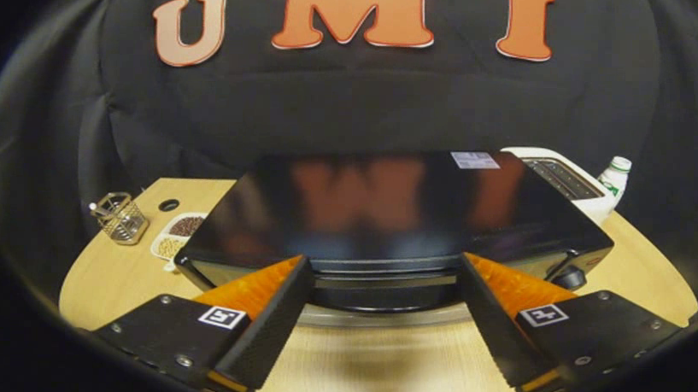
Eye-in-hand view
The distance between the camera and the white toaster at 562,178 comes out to 351 mm.
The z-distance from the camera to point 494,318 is 87 mm.
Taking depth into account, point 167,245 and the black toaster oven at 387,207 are 445 mm apart.
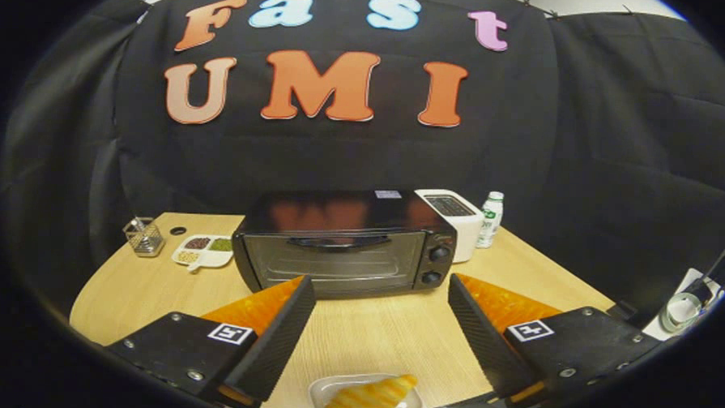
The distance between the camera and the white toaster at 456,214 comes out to 592 mm.
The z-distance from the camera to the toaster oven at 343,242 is 403 mm.
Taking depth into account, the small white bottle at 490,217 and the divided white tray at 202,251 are 768 mm apart.
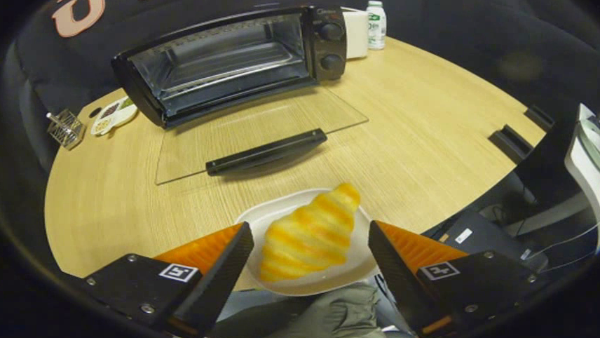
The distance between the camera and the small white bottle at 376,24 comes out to 488 mm.
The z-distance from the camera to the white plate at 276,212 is 236 mm.
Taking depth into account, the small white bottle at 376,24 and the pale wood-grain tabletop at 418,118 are 406 mm apart.
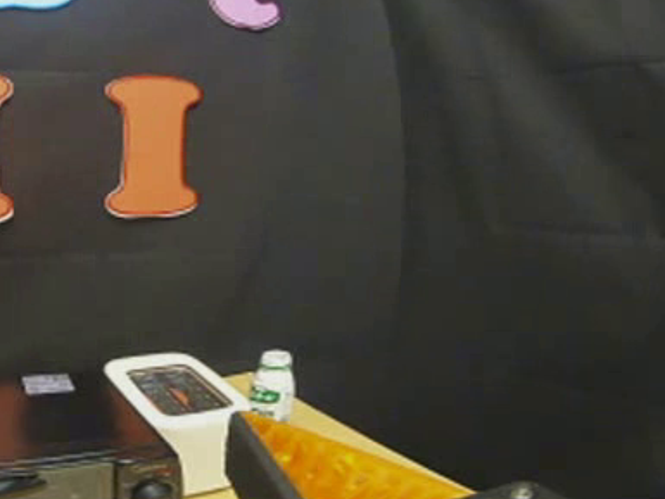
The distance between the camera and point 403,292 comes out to 1184 mm.
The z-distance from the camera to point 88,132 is 804 mm.
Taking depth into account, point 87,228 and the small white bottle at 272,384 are 407 mm apart.
